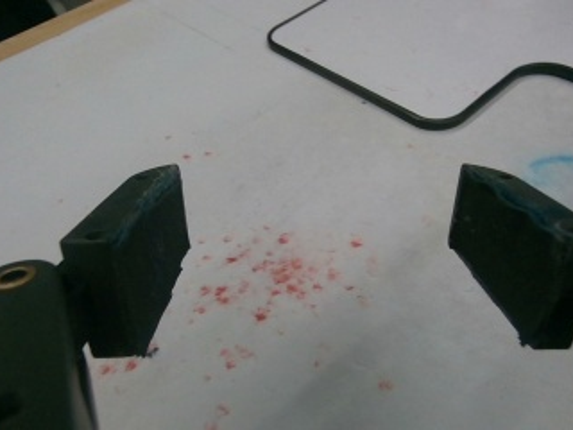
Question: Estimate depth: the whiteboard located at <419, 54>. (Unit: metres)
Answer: Approximately 0.24 metres.

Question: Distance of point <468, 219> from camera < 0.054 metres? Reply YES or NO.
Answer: NO.

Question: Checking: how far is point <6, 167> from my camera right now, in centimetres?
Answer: Approximately 24 centimetres.

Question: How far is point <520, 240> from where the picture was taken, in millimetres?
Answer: Approximately 83 millimetres.

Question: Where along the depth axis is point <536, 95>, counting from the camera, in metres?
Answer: Approximately 0.20 metres.

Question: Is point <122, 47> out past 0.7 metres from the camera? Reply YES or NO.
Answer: NO.

